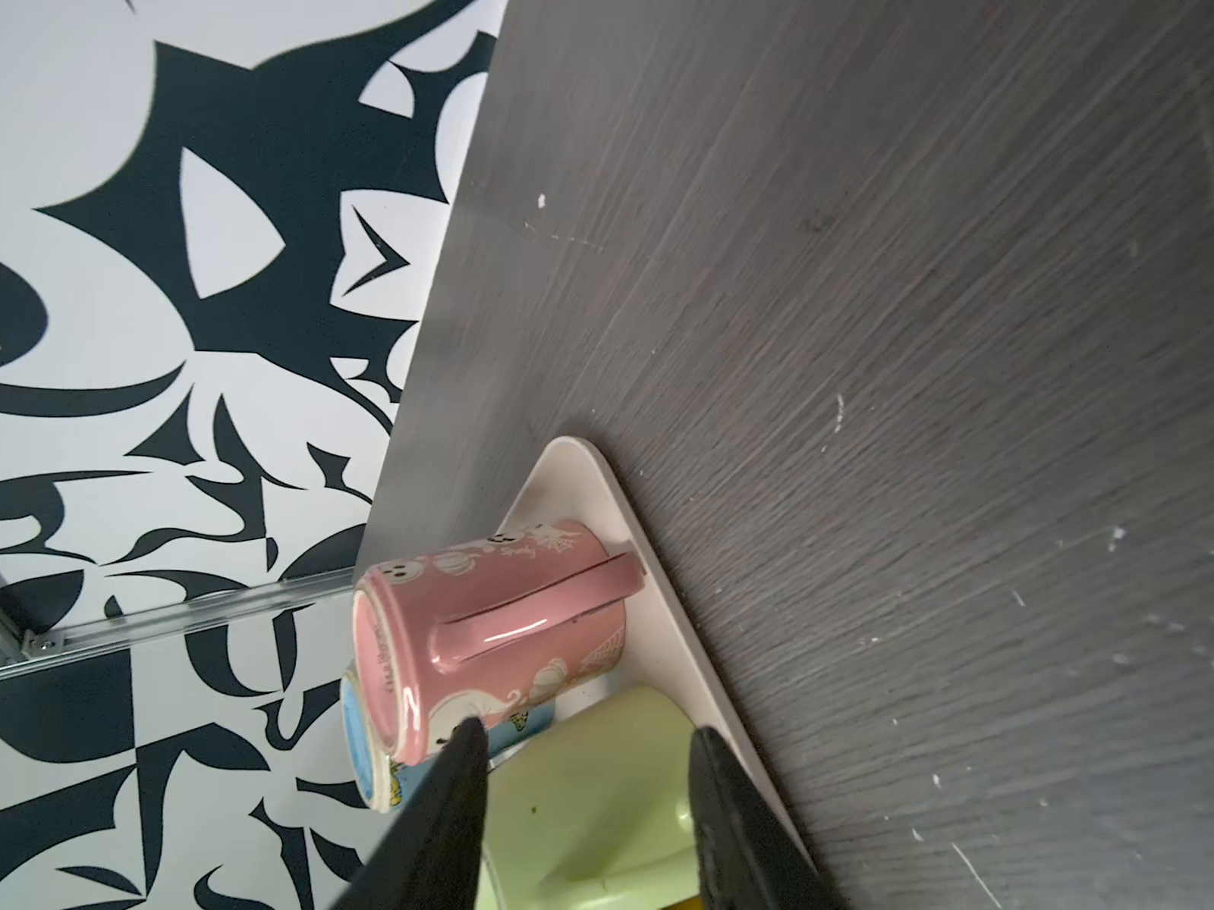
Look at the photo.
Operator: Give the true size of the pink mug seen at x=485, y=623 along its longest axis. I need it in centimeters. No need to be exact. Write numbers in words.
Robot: fourteen centimetres
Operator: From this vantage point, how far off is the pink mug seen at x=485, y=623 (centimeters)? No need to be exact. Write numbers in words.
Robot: twenty-one centimetres
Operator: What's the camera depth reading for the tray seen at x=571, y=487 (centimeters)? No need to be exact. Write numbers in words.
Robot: thirty centimetres
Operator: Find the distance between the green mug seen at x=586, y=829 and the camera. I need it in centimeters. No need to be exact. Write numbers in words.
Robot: twenty centimetres
